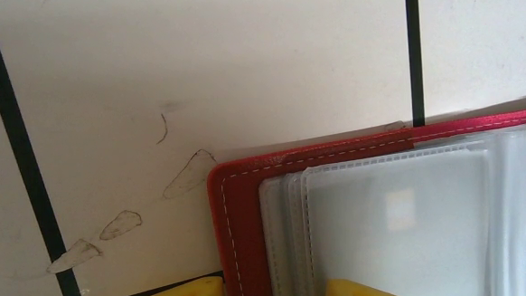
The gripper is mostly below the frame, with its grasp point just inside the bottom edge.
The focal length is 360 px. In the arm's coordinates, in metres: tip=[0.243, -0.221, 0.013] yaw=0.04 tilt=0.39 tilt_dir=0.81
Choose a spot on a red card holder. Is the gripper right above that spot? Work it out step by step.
Red card holder: pixel (233, 181)
Going straight down, the gripper lands at: (274, 295)
Offset right in the image ≈ -0.010 m
Offset up in the image ≈ 0.031 m
Image right, in the arm's axes = (cos(yaw), sin(yaw)) = (cos(0.04), sin(0.04)) = (0.999, 0.040)
Image up, in the arm's axes = (-sin(yaw), cos(yaw)) = (-0.040, 0.999)
Move = offset right · image right + offset up · image up = -0.010 · (0.999, 0.040) + 0.031 · (-0.040, 0.999) = (-0.011, 0.031) m
New position = tip + move = (0.243, -0.221) + (-0.011, 0.031) = (0.232, -0.190) m
Distance to move = √((-0.011)² + 0.031²) = 0.033 m
Lined up (within 0.02 m)? 0.033 ≥ 0.02, so no
